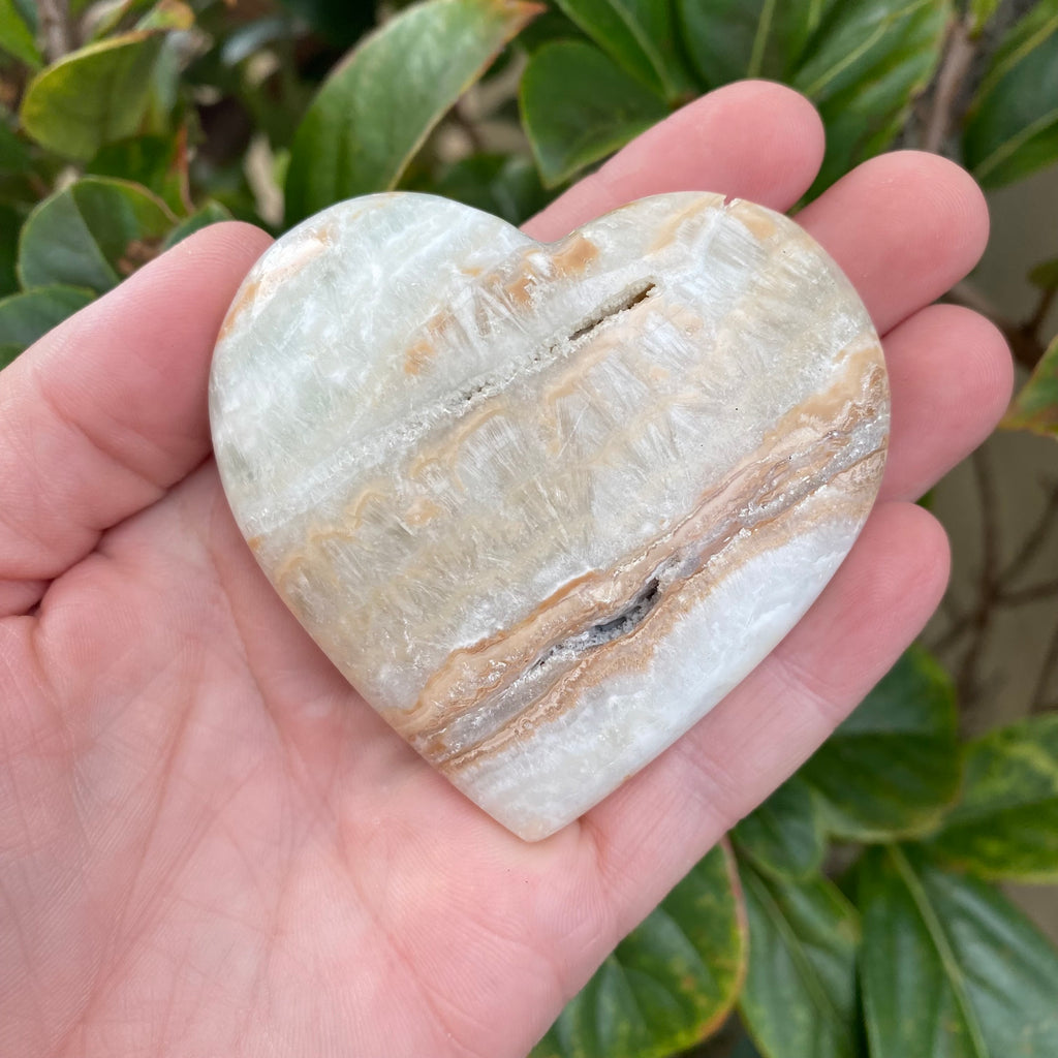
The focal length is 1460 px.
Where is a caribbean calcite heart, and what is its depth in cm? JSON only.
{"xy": [549, 469], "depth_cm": 17.5}
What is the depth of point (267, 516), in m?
0.18
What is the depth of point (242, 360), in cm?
17.4
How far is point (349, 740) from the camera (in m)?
0.19
